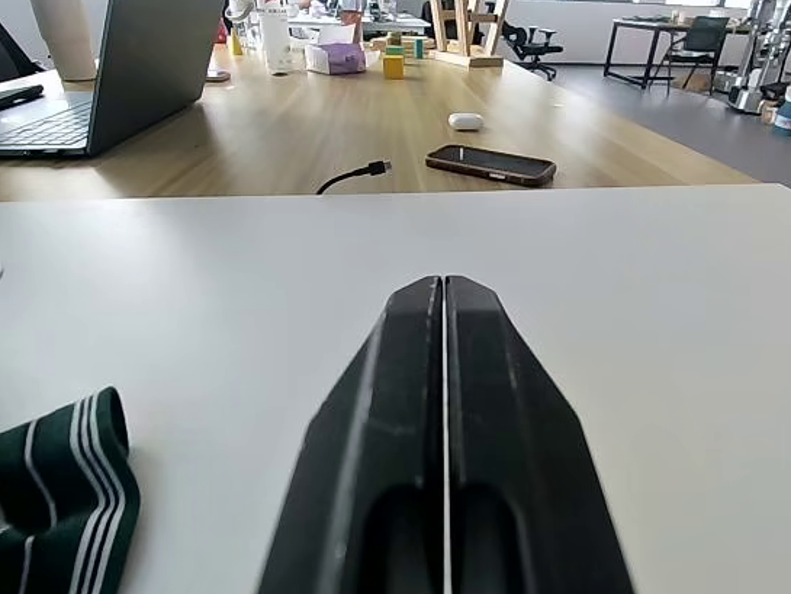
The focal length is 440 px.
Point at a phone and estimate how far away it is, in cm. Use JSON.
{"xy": [492, 167], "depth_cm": 51.8}
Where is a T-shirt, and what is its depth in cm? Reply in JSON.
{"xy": [35, 493], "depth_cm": 15.1}
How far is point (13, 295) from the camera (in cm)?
26.3
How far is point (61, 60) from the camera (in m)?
0.927
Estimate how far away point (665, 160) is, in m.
0.600
